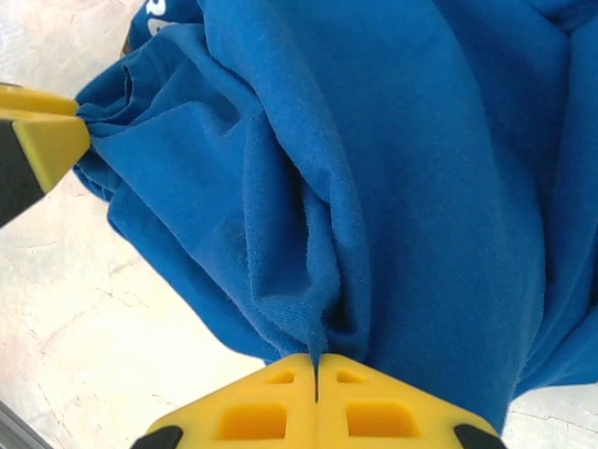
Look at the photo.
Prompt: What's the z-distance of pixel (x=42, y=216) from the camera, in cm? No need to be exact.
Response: 46cm

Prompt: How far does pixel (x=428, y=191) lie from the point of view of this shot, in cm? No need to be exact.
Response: 13cm

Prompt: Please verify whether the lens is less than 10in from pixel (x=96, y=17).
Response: no

